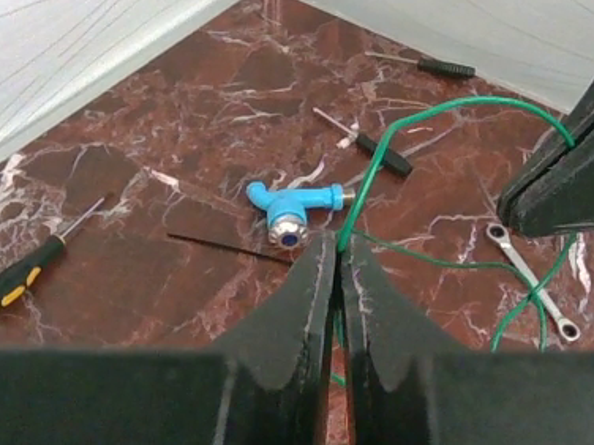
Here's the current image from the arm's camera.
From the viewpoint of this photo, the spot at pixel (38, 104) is 27.9 in away.
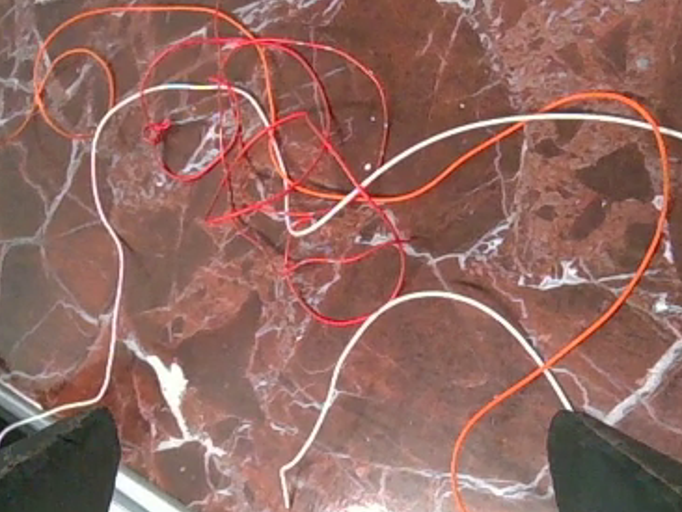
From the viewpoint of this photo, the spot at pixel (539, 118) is 12.2 in away.
